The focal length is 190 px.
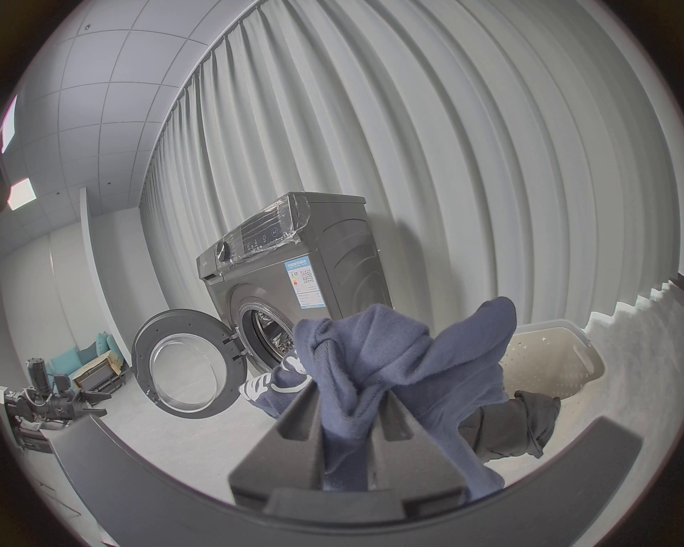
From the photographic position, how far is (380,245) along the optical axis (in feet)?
2.654

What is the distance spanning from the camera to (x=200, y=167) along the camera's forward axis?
1.148 metres

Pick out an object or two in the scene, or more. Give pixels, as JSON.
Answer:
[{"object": "dark garment", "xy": [514, 427]}]

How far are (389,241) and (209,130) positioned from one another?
160.2cm

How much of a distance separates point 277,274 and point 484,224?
75.5 cm

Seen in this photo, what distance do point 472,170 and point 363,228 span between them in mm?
501

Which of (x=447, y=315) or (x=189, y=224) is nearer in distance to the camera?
(x=447, y=315)

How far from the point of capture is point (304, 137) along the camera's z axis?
0.785m

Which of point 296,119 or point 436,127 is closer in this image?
point 436,127

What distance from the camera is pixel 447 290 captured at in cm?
79.1

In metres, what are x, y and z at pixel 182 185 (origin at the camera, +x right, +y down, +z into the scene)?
(-1.624, -0.878, 1.395)

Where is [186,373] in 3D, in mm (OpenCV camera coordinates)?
(-587, 380, 513)

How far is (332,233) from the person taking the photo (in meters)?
0.429

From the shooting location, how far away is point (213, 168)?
1.107 meters

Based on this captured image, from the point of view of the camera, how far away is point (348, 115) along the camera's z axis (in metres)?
0.703

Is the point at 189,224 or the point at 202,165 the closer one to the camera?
the point at 202,165

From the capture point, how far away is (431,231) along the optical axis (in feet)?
2.387

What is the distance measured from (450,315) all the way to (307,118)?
122.6 centimetres
